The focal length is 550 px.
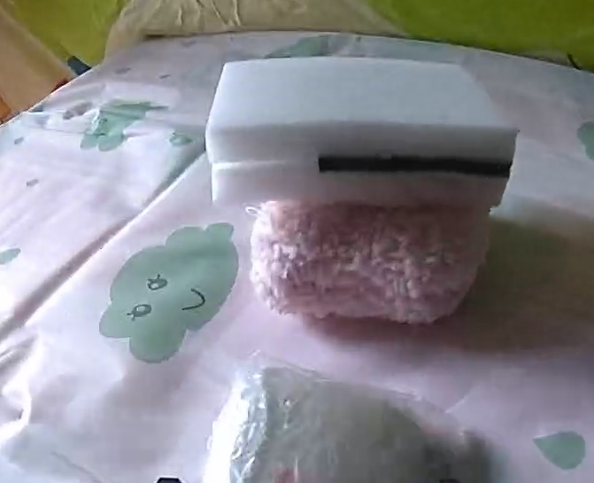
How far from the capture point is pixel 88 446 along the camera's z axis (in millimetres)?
141

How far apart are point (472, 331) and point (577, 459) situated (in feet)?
0.17

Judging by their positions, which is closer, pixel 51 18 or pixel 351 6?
pixel 351 6

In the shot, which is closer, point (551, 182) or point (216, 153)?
point (216, 153)

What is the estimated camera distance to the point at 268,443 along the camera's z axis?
4.53 inches

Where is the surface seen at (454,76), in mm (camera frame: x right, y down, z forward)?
(52, -57, 173)

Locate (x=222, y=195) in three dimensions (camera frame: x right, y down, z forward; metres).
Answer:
(-0.021, -0.014, 0.155)

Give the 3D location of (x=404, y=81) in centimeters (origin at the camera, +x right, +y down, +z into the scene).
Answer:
(3.3, -5.2, 16.7)

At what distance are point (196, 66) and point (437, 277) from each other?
290 mm

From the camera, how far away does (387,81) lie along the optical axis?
16.7cm

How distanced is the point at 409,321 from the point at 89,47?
18.91 inches

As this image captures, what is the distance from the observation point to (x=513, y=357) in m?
0.15

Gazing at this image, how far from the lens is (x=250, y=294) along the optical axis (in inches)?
7.15

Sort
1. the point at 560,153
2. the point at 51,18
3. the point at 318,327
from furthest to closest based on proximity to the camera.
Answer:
the point at 51,18
the point at 560,153
the point at 318,327

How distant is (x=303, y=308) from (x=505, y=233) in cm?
8.5

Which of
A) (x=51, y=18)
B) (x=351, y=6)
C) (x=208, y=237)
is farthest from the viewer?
(x=51, y=18)

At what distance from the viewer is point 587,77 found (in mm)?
288

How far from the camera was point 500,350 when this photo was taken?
0.15m

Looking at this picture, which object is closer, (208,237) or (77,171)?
(208,237)

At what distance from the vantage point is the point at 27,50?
558 millimetres

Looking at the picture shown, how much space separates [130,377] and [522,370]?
0.12 m

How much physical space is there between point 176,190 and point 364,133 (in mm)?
119

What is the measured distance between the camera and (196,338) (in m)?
0.17
